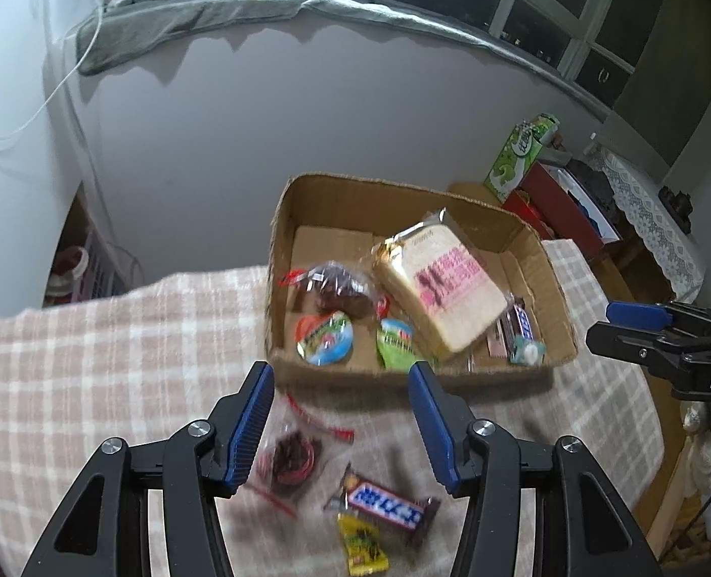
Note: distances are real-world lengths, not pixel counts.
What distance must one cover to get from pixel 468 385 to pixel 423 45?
616 mm

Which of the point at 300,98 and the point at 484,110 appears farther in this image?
the point at 484,110

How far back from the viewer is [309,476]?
0.607 ft

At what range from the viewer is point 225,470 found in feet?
0.205

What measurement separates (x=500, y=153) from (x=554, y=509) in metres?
0.975

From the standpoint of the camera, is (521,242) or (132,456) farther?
(521,242)

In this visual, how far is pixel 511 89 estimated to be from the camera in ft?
2.002

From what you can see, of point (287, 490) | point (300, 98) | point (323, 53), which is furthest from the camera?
point (300, 98)

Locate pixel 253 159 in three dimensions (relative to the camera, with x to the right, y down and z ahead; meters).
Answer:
(-0.214, -0.274, 0.597)

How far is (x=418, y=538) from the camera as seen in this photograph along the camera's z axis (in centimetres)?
17.0

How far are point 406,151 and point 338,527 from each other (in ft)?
2.477

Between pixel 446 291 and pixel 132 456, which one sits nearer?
pixel 132 456

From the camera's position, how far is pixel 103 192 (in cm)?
49.2

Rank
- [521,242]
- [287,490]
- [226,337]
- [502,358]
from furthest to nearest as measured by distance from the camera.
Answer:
[521,242] > [502,358] > [226,337] > [287,490]

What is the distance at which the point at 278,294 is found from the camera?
8.46 inches

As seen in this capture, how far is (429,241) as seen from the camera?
25.6 cm

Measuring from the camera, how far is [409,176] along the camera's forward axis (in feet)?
2.598

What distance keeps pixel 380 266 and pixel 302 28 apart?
0.466 m

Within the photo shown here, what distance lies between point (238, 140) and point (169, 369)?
1.663ft

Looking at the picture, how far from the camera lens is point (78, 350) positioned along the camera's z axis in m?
0.178

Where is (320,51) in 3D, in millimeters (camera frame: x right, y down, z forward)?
(-57, -430, 442)

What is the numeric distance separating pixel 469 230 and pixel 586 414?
249 mm

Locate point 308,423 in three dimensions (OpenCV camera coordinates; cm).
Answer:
(-3.3, 9.6, 20.6)
